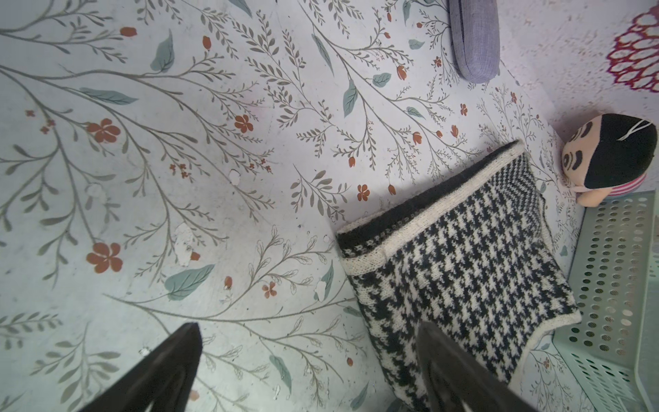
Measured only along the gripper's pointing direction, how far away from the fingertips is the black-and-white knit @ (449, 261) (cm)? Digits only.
13.4
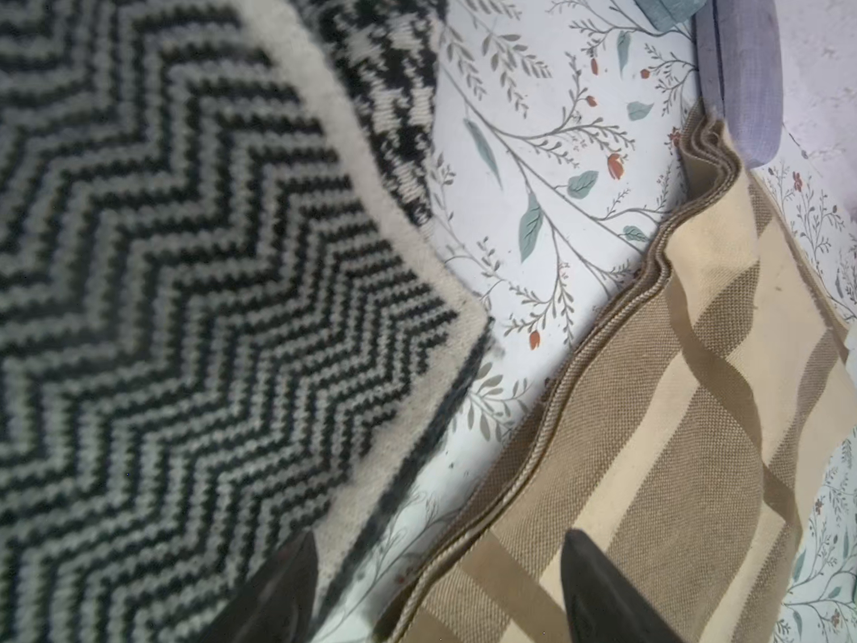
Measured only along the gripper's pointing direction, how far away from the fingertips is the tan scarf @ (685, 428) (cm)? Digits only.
14.2
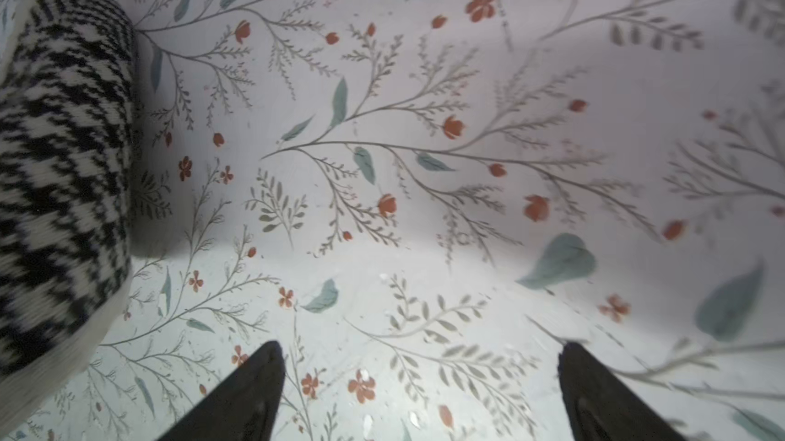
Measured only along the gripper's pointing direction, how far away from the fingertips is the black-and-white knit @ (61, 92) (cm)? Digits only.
11.7
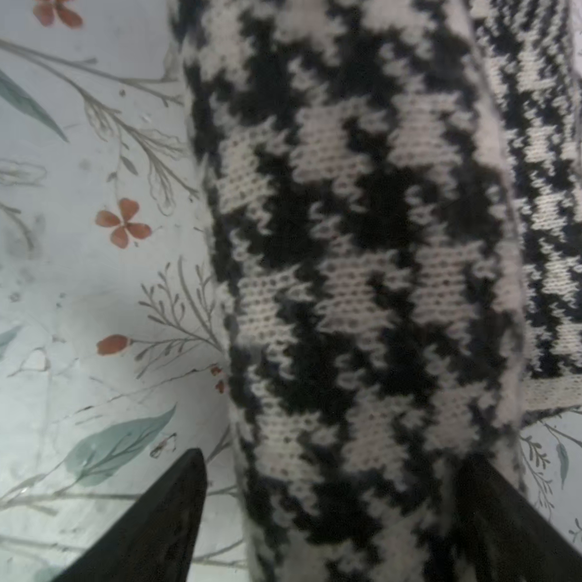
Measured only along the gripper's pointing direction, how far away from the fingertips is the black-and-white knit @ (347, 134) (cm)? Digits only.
1.2
